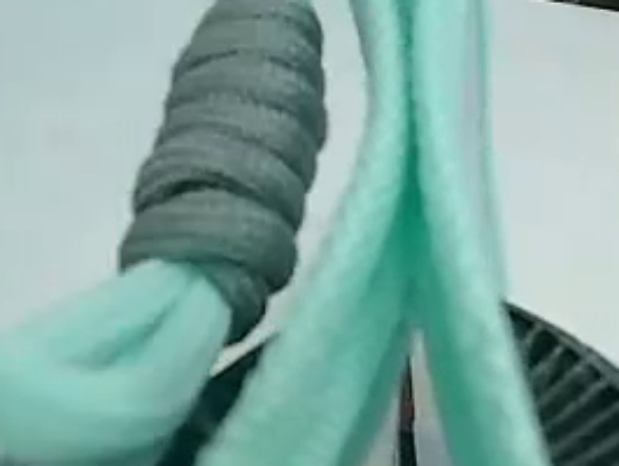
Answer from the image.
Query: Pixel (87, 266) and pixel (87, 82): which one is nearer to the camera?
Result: pixel (87, 266)
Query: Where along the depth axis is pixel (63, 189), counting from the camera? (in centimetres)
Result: 41.1 cm
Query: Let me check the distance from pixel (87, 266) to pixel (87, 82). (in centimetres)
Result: 10.7 cm
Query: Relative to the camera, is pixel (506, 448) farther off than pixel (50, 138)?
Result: no
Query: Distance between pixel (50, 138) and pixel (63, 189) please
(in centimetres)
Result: 3.4 cm
